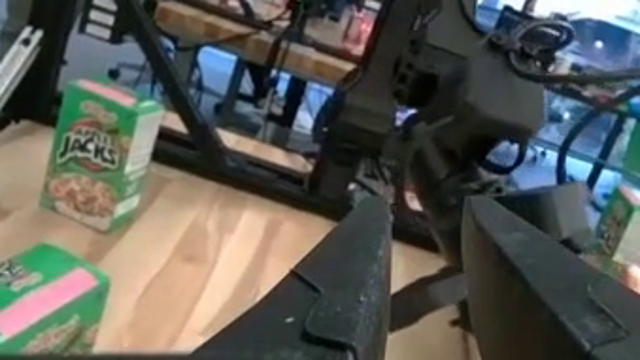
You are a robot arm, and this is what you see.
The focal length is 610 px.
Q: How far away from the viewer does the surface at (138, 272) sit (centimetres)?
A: That's 54.0 centimetres.
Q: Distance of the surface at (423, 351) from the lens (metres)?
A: Depth: 0.558 metres.
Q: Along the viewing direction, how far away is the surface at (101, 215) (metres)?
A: It's 0.571 metres away.
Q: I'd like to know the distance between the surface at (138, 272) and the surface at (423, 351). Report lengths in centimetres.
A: I get 25.4 centimetres.
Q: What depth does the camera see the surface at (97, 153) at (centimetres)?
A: The depth is 55.6 centimetres.
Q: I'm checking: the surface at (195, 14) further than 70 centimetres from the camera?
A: Yes.
